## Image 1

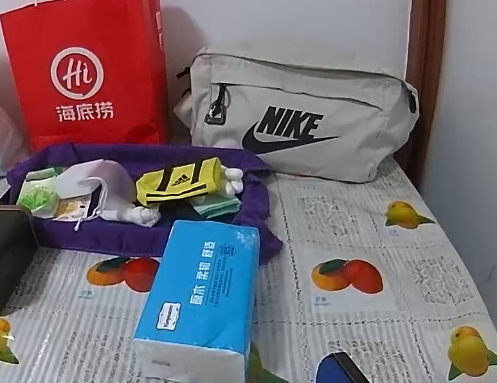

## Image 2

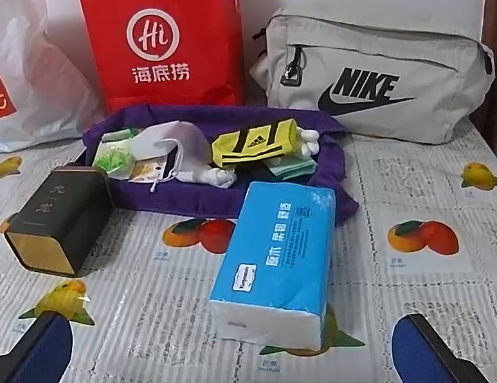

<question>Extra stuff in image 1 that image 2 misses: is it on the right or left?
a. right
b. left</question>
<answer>a</answer>
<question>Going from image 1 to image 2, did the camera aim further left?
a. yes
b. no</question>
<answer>a</answer>
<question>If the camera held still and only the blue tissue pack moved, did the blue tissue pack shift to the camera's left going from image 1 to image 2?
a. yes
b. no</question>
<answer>b</answer>
